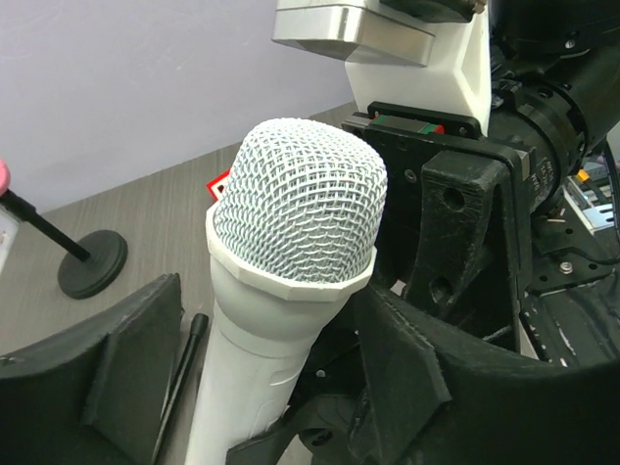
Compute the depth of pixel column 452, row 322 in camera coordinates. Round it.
Somewhere near 16 cm.
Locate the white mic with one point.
column 242, row 364
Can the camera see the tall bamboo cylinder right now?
Nope
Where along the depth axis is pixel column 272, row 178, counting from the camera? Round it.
Roughly 10 cm.
